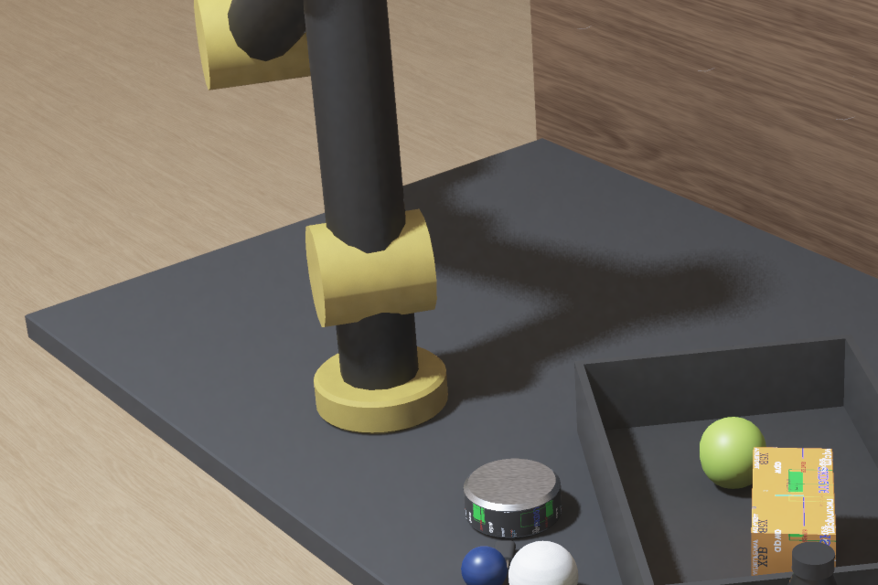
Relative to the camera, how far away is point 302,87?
4.841 metres

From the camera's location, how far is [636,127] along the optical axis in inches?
95.71

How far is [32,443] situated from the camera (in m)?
3.379

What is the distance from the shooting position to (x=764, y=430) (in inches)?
74.62

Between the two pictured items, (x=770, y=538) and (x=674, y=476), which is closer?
(x=770, y=538)

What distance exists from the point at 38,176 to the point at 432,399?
2658 mm

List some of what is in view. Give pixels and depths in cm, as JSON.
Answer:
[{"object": "can", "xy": [512, 498], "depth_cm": 175.7}, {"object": "box", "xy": [790, 505], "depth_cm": 163.2}]

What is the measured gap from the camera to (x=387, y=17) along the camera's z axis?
1825mm

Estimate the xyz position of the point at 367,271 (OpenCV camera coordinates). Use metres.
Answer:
(-0.066, -0.020, 1.884)

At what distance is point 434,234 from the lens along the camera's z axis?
2.350 metres

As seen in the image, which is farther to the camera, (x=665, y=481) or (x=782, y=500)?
(x=665, y=481)

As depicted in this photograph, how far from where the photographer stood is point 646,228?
2.327 metres

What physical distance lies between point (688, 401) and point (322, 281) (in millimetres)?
360

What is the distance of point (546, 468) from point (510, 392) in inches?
8.28

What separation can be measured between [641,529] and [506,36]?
3425 mm

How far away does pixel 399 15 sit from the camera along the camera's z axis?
5277 millimetres

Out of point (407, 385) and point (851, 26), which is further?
point (851, 26)

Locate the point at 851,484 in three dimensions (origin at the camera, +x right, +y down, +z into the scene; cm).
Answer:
(36.4, 17.0, 180.1)
